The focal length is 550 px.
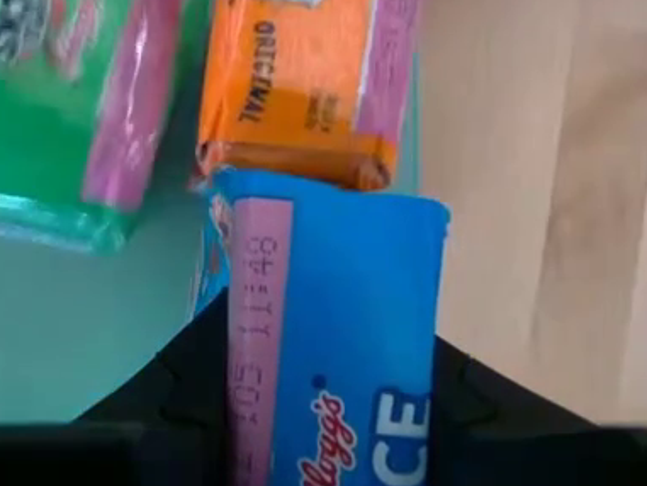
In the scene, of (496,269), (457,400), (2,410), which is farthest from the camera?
(496,269)

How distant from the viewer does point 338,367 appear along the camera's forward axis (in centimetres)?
6.9

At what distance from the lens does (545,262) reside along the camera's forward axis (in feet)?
0.854

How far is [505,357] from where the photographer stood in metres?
0.258

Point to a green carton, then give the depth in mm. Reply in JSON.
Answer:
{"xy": [53, 70], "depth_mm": 87}

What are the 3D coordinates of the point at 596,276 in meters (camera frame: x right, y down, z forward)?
(0.121, 0.014, 0.267)

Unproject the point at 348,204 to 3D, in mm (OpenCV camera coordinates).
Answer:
(3, -5, 71)

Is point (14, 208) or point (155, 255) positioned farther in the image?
point (155, 255)

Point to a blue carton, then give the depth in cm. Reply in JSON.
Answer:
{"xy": [335, 340], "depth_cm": 6.9}

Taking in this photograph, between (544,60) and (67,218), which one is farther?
(544,60)

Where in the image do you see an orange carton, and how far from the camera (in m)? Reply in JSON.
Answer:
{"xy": [299, 34], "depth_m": 0.091}

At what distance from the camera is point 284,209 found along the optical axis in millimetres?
70

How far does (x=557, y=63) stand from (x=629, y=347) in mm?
133

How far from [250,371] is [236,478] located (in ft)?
0.044

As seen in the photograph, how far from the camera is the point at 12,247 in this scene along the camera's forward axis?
0.199 meters

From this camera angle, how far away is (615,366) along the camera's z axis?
10.74 inches

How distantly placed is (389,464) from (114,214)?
2.36 inches

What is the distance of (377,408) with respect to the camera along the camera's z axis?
0.070m

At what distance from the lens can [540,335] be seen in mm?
262

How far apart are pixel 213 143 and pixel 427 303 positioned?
43 millimetres
